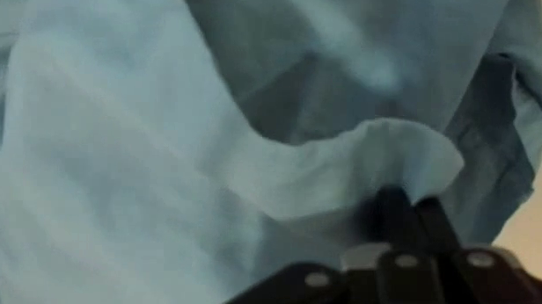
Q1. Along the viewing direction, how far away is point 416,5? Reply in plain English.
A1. Close to 25.2 cm.

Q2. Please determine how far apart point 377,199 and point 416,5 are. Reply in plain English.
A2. About 11.6 cm.

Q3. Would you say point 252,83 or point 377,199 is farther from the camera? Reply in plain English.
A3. Point 252,83 is deeper.

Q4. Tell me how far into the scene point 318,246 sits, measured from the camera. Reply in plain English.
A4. I'd say 16.8 cm.

